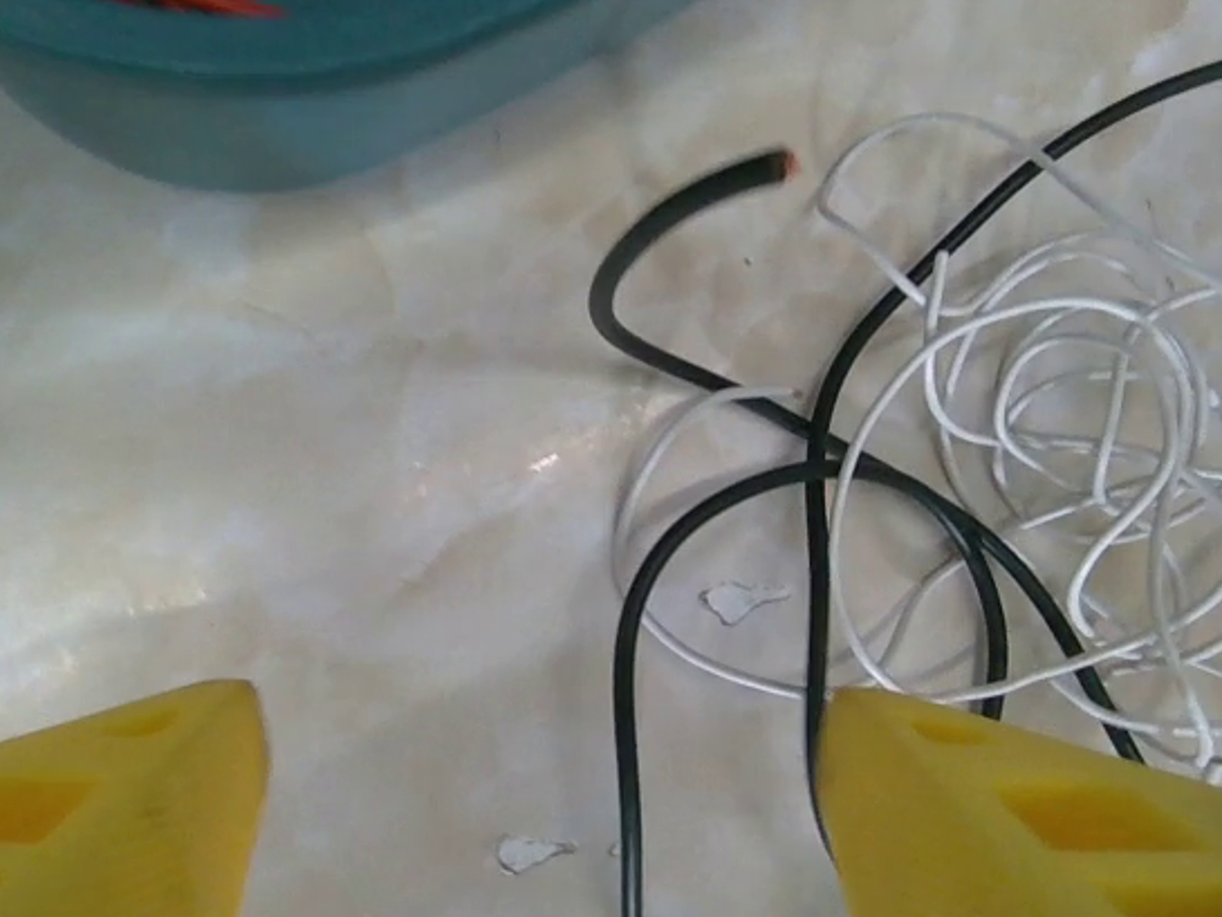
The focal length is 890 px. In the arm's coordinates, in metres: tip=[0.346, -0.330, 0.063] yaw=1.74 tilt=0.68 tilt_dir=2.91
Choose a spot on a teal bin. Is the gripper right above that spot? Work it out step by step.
Teal bin: at (359, 61)
Where the gripper would land: (456, 673)
Offset right in the picture ≈ -0.024 m
Offset up in the picture ≈ 0.060 m
Picture right, in the arm's axes = (cos(yaw), sin(yaw)) = (cos(1.74), sin(1.74)) = (-0.168, 0.986)
Picture up, in the arm's axes = (-sin(yaw), cos(yaw)) = (-0.986, -0.168)
Move = offset right * picture right + offset up * picture up = -0.024 * (-0.168, 0.986) + 0.060 * (-0.986, -0.168) = (-0.055, -0.034) m
Goal = tip + move = (0.346, -0.330) + (-0.055, -0.034) = (0.291, -0.364) m
Length of the move = sqrt((-0.055)^2 + (-0.034)^2) = 0.065 m
Lined up (within 0.02 m)? 0.065 >= 0.02, so no
